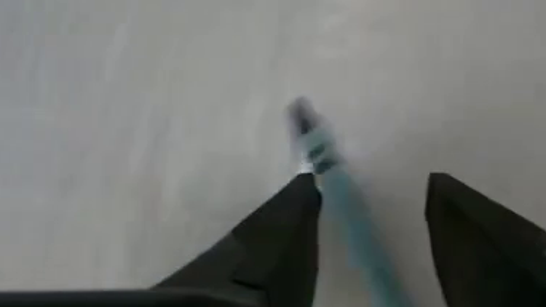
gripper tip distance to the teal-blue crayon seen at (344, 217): 1 cm.
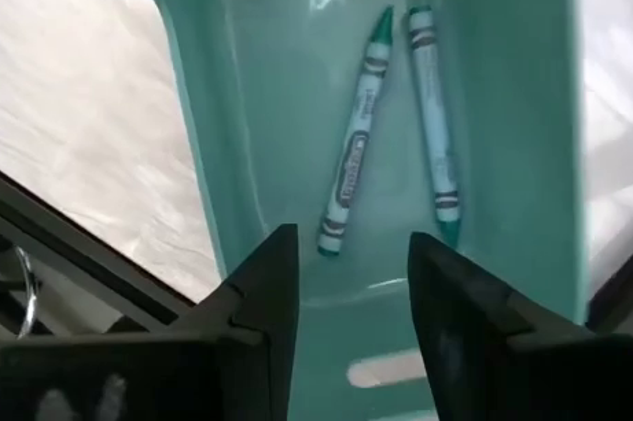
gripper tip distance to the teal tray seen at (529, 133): 7 cm.
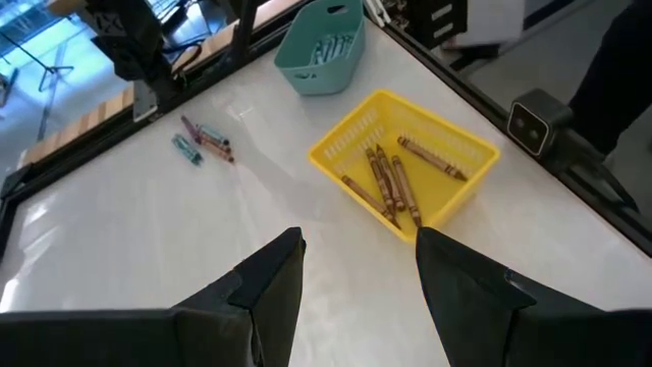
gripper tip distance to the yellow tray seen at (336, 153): 26 cm.
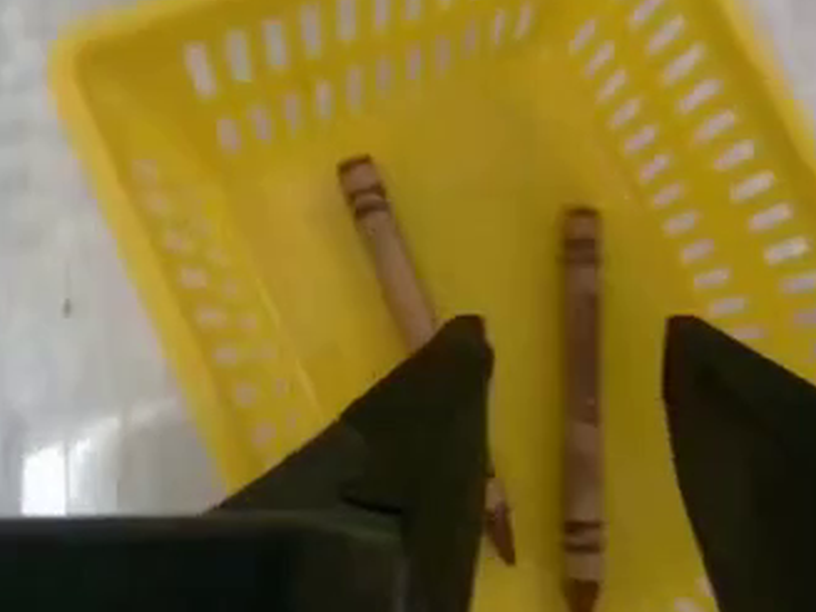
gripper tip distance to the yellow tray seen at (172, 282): 6 cm.
